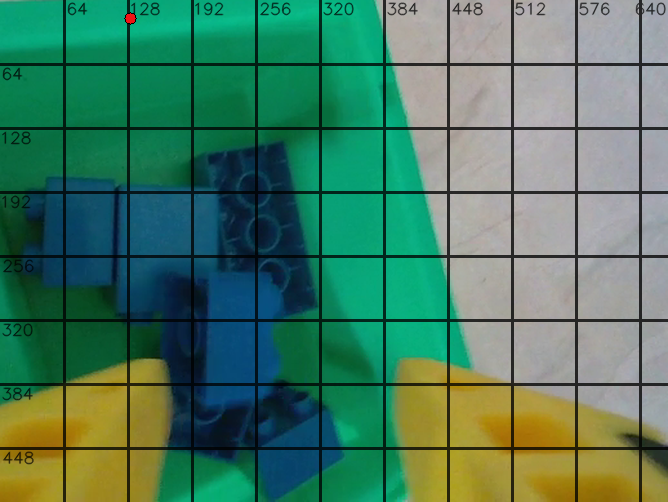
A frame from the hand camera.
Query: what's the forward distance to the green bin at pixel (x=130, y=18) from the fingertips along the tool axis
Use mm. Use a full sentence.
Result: Moving straight along its axis, the tool tip reaches the level of the green bin at pixel (x=130, y=18) after 53 mm.
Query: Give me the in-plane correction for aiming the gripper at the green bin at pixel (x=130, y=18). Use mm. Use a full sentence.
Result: In the plane normal to the approach direction, the tool must move to align with the green bin at pixel (x=130, y=18) by 34 mm left and 58 mm up.
